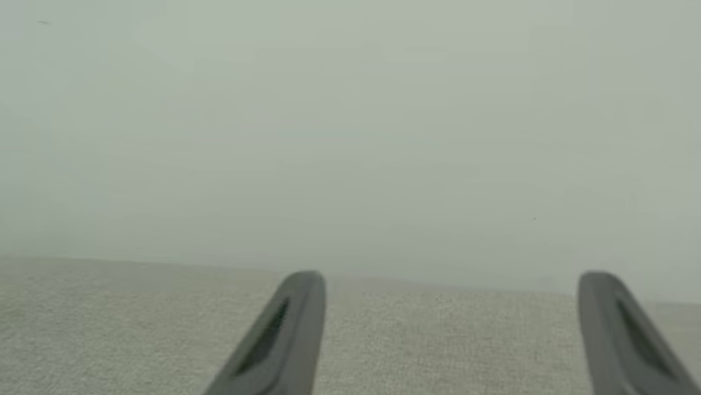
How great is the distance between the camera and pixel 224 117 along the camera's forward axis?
66.9 centimetres

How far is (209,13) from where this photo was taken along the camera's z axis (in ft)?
2.084

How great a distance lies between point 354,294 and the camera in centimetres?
45.5

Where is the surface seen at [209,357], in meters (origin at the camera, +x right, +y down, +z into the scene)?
(-0.081, 0.093, 0.379)

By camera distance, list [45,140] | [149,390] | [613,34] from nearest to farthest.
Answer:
[149,390], [613,34], [45,140]

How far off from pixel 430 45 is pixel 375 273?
0.242 metres

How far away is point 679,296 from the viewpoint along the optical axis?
601 millimetres

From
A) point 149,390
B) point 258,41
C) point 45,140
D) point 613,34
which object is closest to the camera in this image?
point 149,390

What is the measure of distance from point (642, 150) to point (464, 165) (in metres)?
0.166

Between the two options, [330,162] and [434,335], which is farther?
[330,162]

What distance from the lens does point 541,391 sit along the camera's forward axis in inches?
12.92

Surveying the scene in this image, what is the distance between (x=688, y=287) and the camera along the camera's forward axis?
1.953 ft

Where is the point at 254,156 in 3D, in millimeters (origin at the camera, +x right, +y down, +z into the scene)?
(-95, -41, 674)

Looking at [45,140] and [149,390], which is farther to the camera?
[45,140]

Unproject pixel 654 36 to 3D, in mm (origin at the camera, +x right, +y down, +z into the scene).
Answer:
(261, -140, 534)

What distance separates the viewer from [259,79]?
2.114 feet

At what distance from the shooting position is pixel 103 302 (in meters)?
0.459

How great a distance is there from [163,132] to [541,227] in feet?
1.294

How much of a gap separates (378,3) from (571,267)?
1.026 ft

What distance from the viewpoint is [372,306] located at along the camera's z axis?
0.435 metres

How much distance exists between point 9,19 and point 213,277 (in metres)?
0.384

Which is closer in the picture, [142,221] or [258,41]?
[258,41]

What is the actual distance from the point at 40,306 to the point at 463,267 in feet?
1.245
